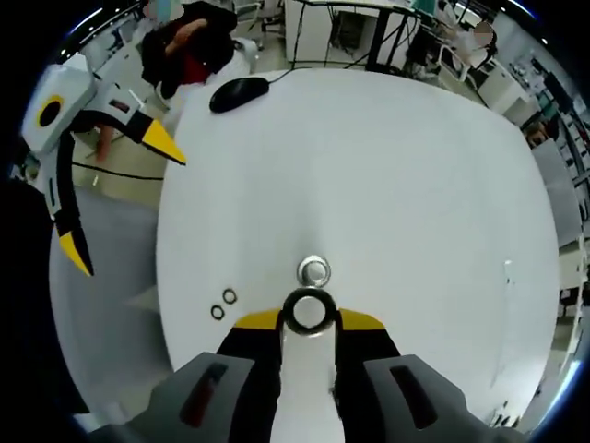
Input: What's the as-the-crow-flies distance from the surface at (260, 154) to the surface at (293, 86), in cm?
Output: 16.3 cm
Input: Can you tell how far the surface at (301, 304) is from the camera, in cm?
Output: 20.3 cm
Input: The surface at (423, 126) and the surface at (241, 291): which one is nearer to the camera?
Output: the surface at (241, 291)
